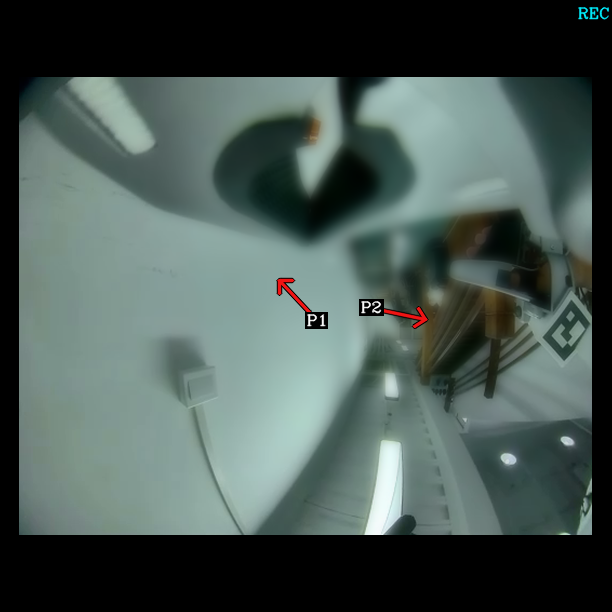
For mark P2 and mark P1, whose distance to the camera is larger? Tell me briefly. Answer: The more distant is mark P2.
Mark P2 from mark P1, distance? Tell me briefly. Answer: That's roughly 2.92 meters.
